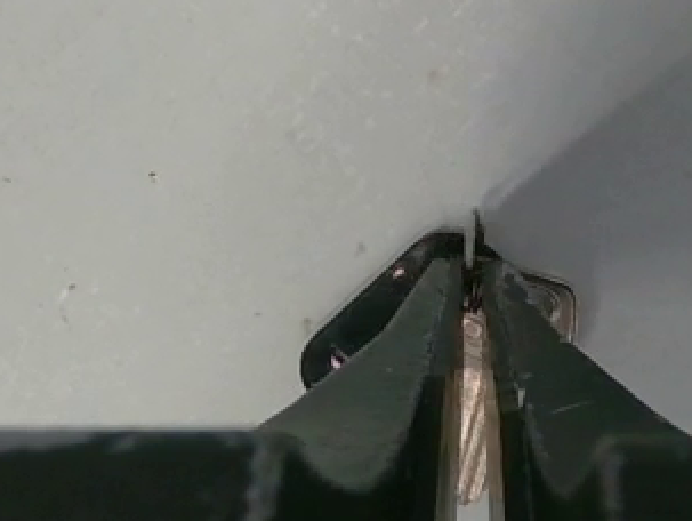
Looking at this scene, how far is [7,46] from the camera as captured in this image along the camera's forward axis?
171mm

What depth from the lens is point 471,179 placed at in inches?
5.92

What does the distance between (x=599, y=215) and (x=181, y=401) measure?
0.317 feet

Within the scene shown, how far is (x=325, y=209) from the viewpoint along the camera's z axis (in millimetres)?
163

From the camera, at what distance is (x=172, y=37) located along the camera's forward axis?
15.8 cm

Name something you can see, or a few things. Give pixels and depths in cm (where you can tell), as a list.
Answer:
- black tag [359, 314]: 16.7 cm
- silver key [473, 410]

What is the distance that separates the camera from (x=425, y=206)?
0.15 m

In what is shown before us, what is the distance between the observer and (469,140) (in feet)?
0.48

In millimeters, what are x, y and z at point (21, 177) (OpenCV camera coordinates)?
(-62, -17, 183)

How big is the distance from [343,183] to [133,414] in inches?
2.96

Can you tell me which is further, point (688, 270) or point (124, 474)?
point (688, 270)

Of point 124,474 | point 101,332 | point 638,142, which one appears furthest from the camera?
point 101,332

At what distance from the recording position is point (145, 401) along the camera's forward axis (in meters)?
0.20

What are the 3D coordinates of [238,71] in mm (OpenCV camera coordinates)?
(-18, -33, 157)

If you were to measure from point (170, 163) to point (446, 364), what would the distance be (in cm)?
8.5

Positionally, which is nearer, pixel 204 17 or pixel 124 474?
pixel 124 474

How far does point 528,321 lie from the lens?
0.11 meters

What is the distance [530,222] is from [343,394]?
6.9cm
